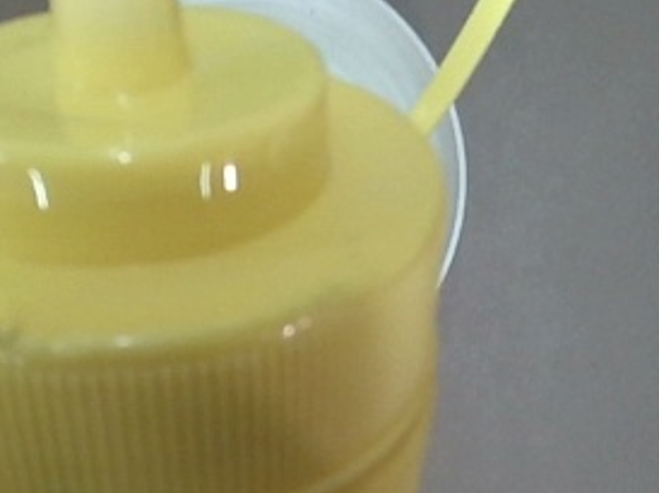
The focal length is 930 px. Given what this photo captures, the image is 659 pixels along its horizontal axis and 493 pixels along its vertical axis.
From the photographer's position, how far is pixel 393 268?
7.2 cm

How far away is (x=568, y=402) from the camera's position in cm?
42.9

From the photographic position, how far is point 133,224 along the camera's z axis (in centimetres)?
6.5

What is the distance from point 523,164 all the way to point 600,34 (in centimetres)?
6.5

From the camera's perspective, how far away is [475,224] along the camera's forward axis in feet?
1.408

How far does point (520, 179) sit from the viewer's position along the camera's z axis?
42.9cm

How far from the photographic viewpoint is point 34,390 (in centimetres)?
6.1

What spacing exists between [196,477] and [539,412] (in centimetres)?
38.2

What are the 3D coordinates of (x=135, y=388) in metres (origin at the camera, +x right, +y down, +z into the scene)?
(-0.013, 0.010, 0.062)

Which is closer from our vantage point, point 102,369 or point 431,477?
point 102,369

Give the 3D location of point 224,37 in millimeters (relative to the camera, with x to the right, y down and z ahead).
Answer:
(-9, -17, 80)

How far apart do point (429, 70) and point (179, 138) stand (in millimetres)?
351

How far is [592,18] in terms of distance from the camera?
42.8 cm

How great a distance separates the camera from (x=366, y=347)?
0.071 metres

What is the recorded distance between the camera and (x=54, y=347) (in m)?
0.060

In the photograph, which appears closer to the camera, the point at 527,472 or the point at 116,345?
the point at 116,345

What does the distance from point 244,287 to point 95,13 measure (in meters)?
0.023

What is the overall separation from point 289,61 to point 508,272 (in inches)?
14.30

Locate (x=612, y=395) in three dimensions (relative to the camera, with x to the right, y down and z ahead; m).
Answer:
(0.128, 0.069, 0.428)

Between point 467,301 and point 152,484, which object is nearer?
point 152,484

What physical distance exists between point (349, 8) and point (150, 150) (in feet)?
1.176
